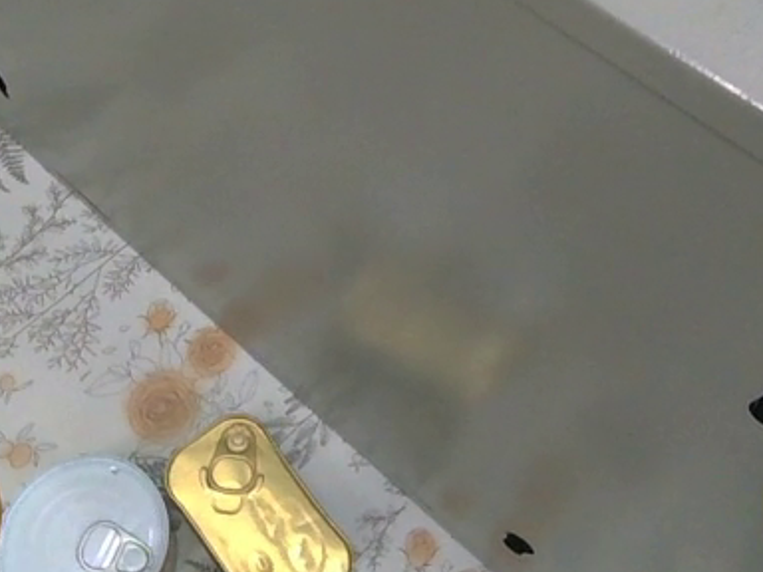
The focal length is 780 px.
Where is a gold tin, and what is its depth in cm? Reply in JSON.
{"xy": [233, 485], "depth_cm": 37.5}
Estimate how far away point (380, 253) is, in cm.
27.0
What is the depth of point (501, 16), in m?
0.17
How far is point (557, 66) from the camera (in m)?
0.17
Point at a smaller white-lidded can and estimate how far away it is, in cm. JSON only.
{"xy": [84, 541], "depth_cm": 34.3}
